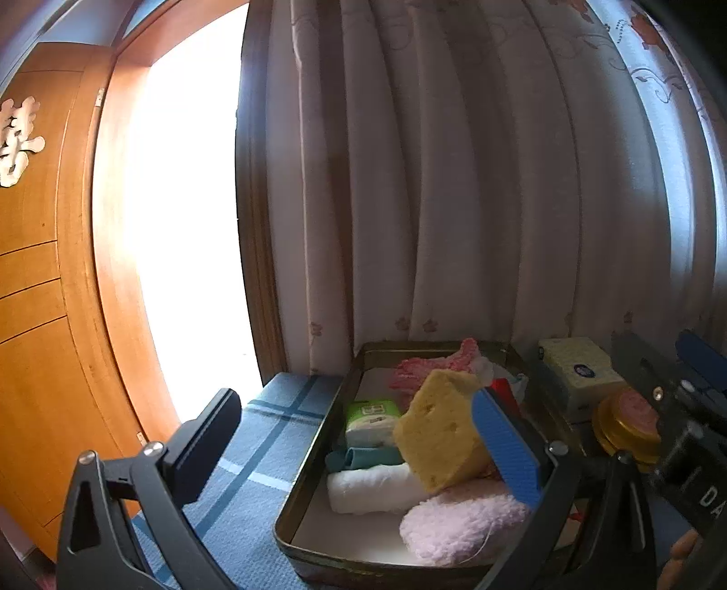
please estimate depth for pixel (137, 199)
593 millimetres
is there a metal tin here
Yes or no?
Yes
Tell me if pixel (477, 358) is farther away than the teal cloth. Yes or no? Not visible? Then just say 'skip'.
Yes
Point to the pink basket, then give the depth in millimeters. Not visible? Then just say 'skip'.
skip
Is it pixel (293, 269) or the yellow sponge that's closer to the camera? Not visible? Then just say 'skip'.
The yellow sponge
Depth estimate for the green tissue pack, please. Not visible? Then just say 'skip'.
206 millimetres
